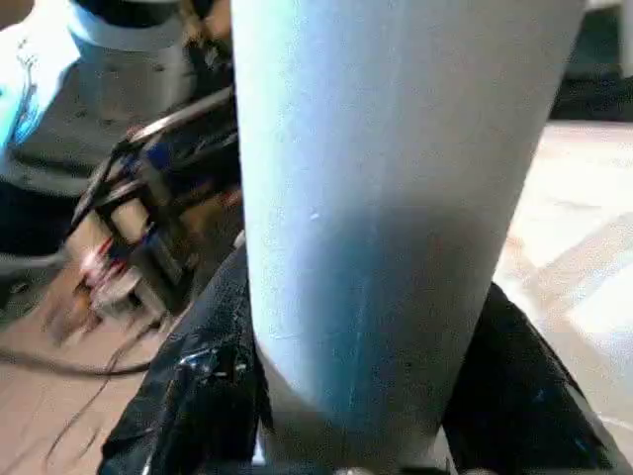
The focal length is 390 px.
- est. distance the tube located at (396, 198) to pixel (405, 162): 0.5 centimetres.
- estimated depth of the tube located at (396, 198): 5.0 centimetres.
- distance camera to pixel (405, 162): 4.7 centimetres.
